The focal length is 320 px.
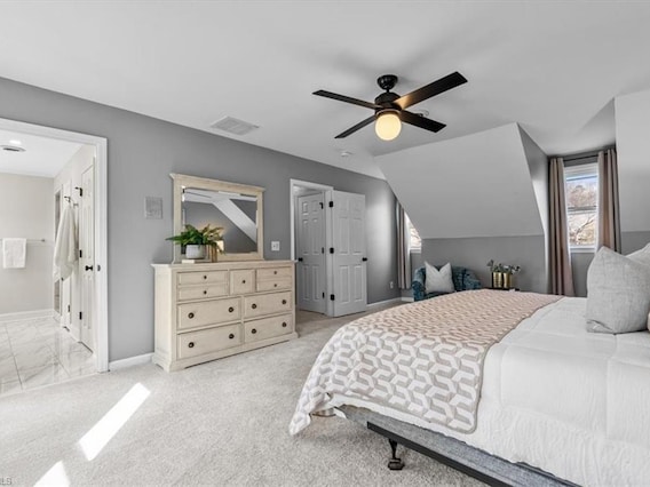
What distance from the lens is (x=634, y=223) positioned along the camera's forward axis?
11.7ft

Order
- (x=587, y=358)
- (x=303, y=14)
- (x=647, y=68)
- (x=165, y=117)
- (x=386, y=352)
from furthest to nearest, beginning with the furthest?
(x=165, y=117) > (x=647, y=68) > (x=303, y=14) > (x=386, y=352) > (x=587, y=358)

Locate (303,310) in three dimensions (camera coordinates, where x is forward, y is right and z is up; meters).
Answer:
(5.83, -0.38, -1.21)

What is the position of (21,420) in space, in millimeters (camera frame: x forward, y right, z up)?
(2177, -2030, -1182)

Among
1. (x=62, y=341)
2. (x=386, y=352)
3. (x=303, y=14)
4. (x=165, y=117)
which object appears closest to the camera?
(x=386, y=352)

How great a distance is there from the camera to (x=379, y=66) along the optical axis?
2.47 metres

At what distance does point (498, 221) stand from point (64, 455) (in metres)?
5.07

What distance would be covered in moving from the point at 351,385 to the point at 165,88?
9.27ft

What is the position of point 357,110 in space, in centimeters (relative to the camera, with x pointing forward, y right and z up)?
(322, 33, 133)

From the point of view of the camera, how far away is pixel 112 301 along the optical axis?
10.2 ft

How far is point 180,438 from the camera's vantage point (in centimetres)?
192

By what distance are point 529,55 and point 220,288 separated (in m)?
3.32

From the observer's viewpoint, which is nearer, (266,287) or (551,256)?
(266,287)

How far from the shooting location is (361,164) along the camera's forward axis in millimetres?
5302

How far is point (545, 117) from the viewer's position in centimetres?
339

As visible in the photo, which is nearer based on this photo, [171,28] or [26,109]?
[171,28]

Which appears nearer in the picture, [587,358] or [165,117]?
[587,358]

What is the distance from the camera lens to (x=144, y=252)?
10.9 ft

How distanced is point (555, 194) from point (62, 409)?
618cm

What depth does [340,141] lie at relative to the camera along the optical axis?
413cm

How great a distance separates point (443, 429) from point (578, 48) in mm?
2653

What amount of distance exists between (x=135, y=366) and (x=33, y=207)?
4257 millimetres

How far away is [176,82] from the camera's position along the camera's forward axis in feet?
8.92
